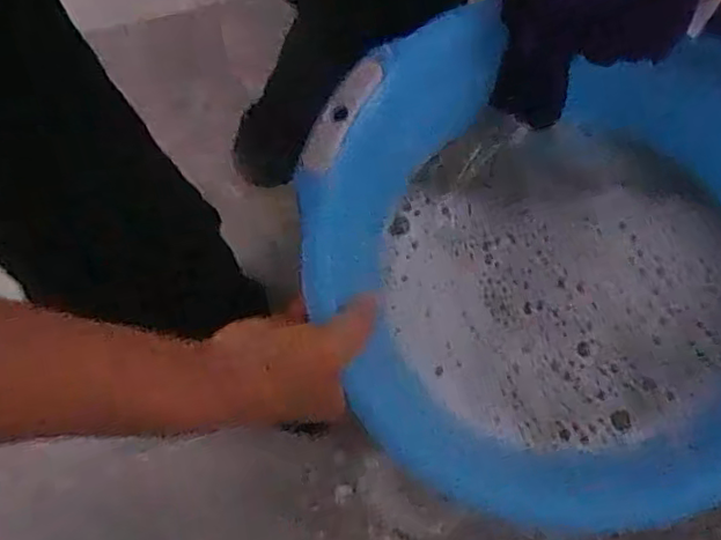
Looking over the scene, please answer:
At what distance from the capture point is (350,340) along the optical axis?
0.39 meters

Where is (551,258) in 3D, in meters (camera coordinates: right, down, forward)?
(0.141, -0.009, 0.461)

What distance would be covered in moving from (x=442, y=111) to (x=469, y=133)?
35 mm

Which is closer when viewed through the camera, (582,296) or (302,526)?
(582,296)

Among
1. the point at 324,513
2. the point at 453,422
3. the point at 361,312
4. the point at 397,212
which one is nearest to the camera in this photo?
the point at 361,312

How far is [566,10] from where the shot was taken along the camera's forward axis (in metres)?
0.39

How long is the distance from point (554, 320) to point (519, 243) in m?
0.06

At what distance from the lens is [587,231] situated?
461mm

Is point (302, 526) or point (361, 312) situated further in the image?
point (302, 526)

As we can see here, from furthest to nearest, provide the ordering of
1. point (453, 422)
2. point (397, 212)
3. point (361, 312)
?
point (397, 212) → point (453, 422) → point (361, 312)

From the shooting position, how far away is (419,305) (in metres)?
0.46

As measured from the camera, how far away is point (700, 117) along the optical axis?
0.42 m

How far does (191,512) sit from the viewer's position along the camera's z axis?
0.78 meters

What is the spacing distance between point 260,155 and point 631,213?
0.51 meters

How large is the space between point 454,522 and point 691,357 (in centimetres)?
39.7

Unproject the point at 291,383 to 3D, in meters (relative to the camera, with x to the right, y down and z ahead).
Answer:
(-0.035, 0.061, 0.368)

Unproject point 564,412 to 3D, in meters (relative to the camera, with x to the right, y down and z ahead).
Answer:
(0.138, 0.096, 0.427)

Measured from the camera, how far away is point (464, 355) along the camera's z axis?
0.45 m

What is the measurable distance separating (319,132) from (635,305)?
0.25 metres

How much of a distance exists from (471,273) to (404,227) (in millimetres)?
60

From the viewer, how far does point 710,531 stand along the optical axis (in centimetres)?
68.6

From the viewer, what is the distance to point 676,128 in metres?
0.44

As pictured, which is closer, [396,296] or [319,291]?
[319,291]
